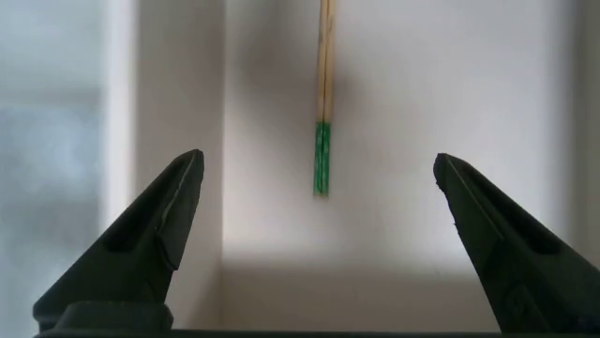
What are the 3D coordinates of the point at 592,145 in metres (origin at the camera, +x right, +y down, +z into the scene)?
(0.237, -0.019, 0.245)

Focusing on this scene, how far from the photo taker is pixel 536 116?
25.8 centimetres

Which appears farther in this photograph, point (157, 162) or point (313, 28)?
point (313, 28)

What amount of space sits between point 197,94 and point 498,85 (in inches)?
9.77

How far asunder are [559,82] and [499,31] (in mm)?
65

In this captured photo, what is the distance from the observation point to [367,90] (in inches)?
10.61

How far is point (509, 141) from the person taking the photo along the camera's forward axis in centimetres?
26.1

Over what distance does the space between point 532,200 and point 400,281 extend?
133 mm

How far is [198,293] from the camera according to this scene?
249 millimetres

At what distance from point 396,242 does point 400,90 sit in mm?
136

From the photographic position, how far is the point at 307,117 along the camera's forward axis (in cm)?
27.7

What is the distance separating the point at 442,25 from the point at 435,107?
68mm

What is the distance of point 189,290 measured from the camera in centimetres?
23.4

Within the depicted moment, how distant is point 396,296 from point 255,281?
132 millimetres

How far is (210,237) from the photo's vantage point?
0.874 ft

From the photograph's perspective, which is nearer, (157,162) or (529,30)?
(157,162)

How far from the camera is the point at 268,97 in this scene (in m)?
0.28

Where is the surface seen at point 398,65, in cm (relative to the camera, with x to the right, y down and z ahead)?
(8.7, -8.9, 26.5)

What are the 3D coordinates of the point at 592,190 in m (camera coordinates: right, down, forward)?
(0.238, 0.018, 0.246)

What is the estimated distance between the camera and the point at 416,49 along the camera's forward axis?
0.26 m
